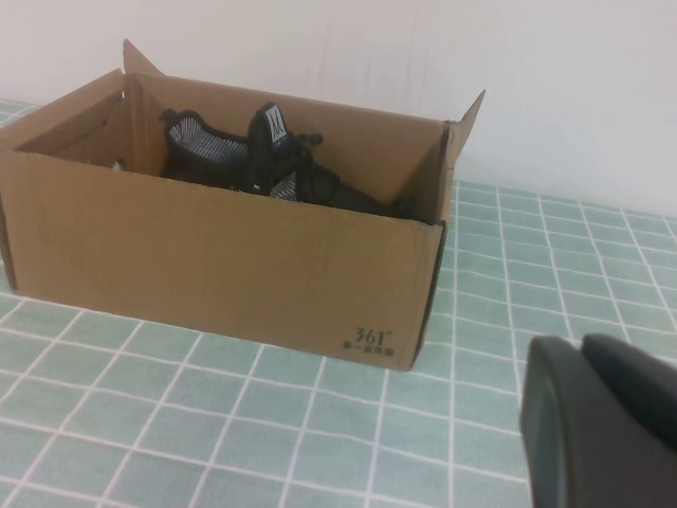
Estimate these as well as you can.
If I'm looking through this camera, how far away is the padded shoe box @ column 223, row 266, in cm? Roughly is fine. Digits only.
44
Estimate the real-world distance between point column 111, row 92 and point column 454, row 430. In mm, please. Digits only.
418
